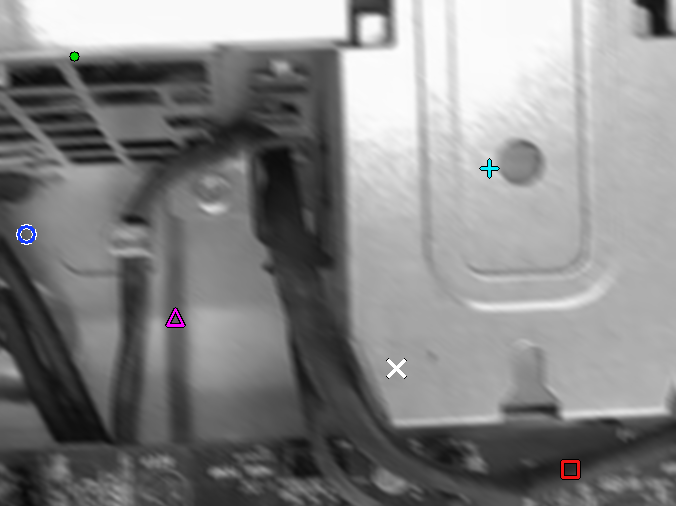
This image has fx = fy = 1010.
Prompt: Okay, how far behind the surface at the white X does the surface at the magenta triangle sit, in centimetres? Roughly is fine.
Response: 9

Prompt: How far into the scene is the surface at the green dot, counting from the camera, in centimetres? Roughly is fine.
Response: 14

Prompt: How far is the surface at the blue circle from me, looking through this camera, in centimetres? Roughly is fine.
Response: 23

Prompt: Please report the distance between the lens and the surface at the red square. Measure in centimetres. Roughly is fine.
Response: 21

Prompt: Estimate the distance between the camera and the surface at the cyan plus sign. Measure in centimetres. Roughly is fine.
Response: 14

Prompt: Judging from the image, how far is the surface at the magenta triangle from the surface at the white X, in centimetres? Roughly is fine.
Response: 10

